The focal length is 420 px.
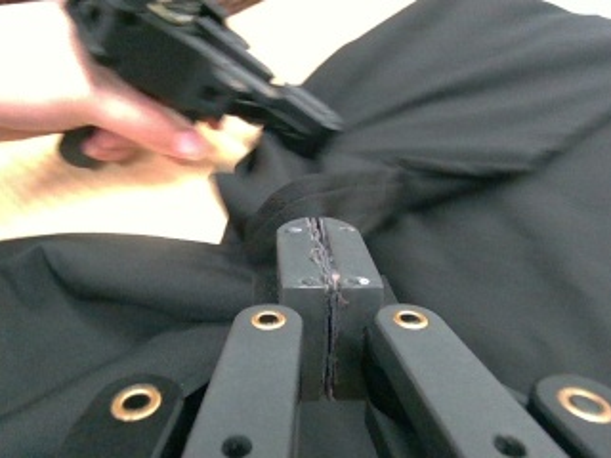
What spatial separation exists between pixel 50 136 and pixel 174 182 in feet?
0.355

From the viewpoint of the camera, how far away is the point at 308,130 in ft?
0.704

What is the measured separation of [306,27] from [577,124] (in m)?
0.215

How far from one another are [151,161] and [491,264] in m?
0.200

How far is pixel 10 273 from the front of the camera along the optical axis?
0.664ft

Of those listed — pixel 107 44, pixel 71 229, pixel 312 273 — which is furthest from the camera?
pixel 71 229

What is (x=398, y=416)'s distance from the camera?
6.8 cm

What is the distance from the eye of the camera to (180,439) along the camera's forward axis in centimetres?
5.4

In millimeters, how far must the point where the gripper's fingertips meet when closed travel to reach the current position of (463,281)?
109

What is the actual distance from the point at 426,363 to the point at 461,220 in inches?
6.61

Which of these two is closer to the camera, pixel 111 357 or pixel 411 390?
pixel 411 390

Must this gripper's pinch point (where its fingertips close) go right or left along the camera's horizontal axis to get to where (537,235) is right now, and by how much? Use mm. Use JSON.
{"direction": "right", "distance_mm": 110}

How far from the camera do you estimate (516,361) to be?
0.557ft

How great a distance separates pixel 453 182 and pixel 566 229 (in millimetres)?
57

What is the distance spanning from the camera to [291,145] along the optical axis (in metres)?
0.222

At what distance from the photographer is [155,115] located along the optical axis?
7.44 inches

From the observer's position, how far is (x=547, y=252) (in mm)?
201

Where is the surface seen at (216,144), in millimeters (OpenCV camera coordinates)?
(-56, -54, 259)

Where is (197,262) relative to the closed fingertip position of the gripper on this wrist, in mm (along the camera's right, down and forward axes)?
(-54, 10, 86)

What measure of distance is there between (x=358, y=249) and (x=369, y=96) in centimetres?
20.0

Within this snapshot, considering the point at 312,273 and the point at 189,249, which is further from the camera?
the point at 189,249

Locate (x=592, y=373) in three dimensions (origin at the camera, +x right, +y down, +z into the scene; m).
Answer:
(0.110, 0.055, 0.166)

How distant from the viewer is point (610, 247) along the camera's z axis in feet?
0.659

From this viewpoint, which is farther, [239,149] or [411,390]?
[239,149]

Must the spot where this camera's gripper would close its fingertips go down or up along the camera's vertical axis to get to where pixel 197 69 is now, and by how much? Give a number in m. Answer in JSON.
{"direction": "up", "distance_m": 0.072}

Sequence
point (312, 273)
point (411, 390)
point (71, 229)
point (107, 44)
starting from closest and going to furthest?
point (411, 390) < point (312, 273) < point (107, 44) < point (71, 229)

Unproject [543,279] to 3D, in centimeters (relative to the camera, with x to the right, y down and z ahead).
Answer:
(10.6, 2.3, 19.2)
